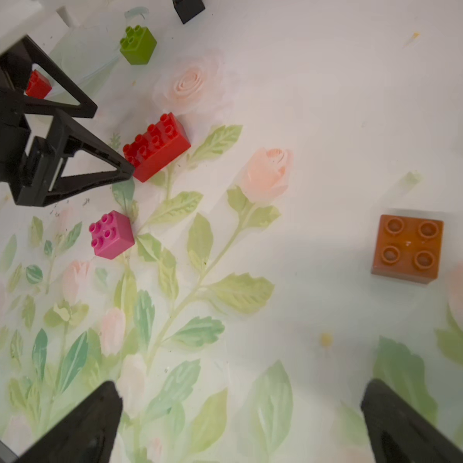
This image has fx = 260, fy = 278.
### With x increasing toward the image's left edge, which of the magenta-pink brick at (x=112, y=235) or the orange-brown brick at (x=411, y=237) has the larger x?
The magenta-pink brick

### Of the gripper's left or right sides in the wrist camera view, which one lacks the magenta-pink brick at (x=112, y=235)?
Right

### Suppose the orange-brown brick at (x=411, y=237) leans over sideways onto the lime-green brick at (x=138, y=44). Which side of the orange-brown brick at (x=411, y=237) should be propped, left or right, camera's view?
Left

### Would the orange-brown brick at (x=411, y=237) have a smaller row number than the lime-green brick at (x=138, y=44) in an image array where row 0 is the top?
No

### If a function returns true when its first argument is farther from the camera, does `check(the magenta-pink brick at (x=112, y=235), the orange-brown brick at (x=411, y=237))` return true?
Yes

